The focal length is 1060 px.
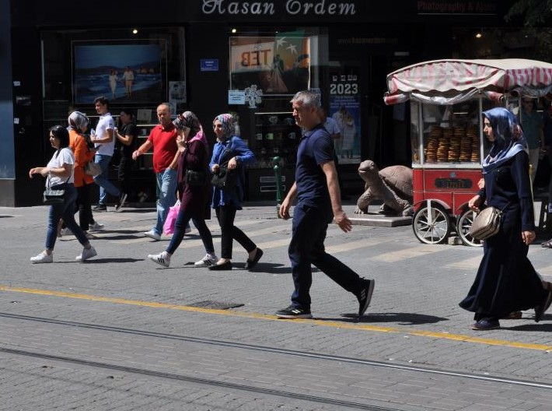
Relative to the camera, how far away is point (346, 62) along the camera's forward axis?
806 inches

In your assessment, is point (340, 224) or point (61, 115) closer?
point (340, 224)

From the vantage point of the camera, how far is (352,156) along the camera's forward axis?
20.6m

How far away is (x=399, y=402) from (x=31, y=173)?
756 cm

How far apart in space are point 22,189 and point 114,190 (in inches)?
115

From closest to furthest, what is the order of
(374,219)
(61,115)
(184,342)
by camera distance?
(184,342), (374,219), (61,115)

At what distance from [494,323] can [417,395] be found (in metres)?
2.21

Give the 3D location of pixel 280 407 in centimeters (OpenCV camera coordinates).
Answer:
(2, 117, 615)

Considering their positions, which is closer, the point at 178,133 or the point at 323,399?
the point at 323,399

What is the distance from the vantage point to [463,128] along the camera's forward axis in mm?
13695

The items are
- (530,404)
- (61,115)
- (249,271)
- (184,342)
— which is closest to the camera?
(530,404)

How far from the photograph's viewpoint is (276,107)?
20.0 metres

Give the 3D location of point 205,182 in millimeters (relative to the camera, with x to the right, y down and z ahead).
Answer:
(-793, -258, 11930)

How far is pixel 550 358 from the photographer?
7.38 metres

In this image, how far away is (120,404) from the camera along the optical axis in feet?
20.4

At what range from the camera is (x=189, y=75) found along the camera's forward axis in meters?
19.5

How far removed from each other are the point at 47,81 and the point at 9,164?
1692 millimetres

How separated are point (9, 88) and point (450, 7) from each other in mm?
8458

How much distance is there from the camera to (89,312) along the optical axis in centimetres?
945

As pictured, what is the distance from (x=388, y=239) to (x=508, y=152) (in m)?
6.12

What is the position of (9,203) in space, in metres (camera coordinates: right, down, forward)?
(-4.90, -0.04, 19.50)

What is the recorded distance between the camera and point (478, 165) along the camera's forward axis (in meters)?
13.4
